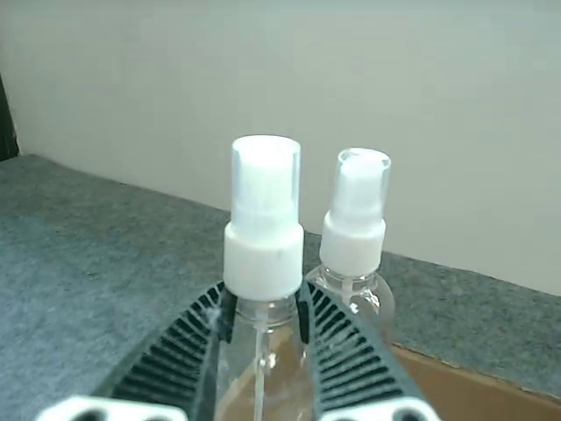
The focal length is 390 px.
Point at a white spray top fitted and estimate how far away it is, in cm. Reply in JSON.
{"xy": [353, 221], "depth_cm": 13.1}
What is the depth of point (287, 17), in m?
0.33
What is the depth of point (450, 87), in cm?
29.0
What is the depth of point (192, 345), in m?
0.09
